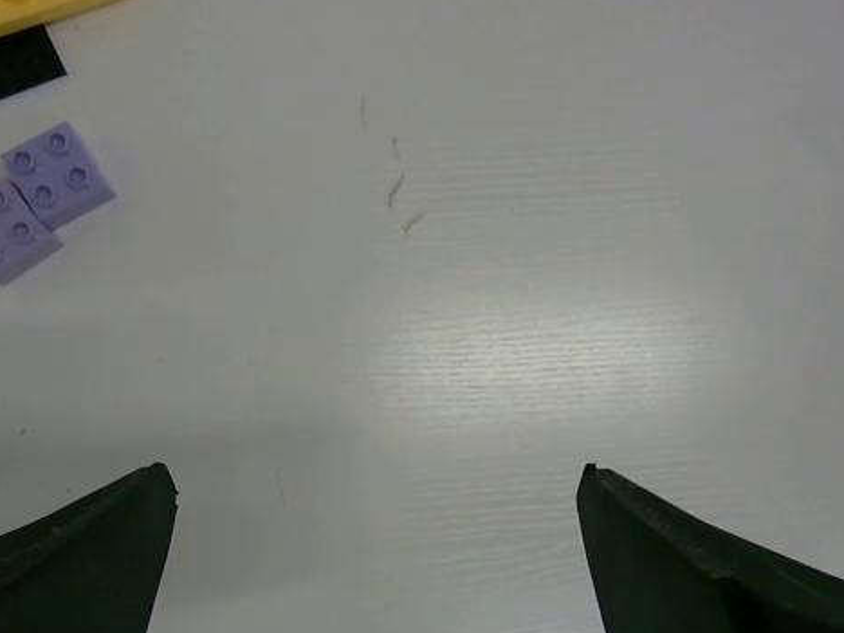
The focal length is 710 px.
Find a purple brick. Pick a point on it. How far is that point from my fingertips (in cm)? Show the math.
Where the fingertips would meet: at (373, 484), depth ≈ 14.9 cm
Purple brick: at (56, 174), depth ≈ 29.6 cm
Ahead = object depth - fingertip depth = 29.6 - 14.9 = 14.7 cm
Right of the fingertips ≈ -14.0 cm
Down from the fingertips ≈ -11.2 cm
Straight-line distance = √(ahead² + right² + down²) = √(14.7² + (-14.0)² + (-11.2)²) = 23.2 cm
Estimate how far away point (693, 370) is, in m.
0.363
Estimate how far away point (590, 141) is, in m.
0.351
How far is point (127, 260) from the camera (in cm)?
31.9
